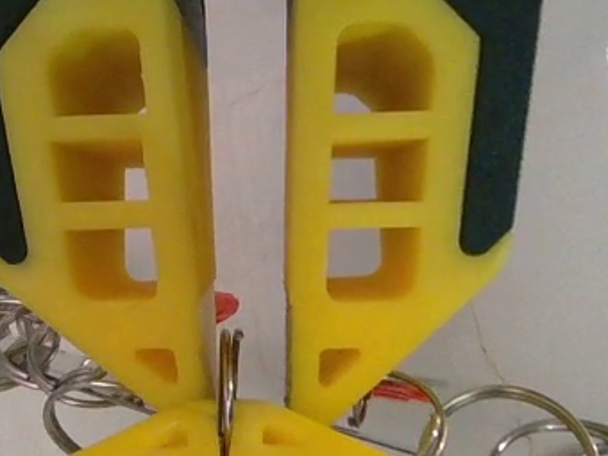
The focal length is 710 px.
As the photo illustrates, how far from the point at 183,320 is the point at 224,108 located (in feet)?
0.58

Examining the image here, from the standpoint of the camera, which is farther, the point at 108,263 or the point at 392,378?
the point at 392,378

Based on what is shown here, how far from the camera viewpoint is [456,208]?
0.09 metres

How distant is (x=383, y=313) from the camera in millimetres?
90

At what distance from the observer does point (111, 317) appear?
0.290 feet

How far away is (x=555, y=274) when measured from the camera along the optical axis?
223mm

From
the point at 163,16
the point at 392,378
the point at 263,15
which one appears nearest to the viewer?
the point at 163,16

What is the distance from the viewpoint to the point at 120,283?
92 mm

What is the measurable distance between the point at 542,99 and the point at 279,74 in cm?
8.9

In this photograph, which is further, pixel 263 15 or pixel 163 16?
pixel 263 15

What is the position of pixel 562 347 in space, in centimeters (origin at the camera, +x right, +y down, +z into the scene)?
(7.5, 3.4, 21.8)

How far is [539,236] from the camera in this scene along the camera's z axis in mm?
227

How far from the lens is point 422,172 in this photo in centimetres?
8.4

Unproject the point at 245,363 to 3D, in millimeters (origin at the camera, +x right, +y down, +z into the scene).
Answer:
(-19, 44, 231)

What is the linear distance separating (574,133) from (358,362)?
0.17 meters

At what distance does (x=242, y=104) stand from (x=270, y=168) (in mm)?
28

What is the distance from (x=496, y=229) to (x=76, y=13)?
2.16 inches

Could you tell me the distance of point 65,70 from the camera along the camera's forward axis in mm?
80

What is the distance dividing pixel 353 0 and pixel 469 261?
34mm

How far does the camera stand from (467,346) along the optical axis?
222 mm

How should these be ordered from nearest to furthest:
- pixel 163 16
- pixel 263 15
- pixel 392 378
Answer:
pixel 163 16, pixel 392 378, pixel 263 15

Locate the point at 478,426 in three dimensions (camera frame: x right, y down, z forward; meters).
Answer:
(0.050, 0.057, 0.216)

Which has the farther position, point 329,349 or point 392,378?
point 392,378
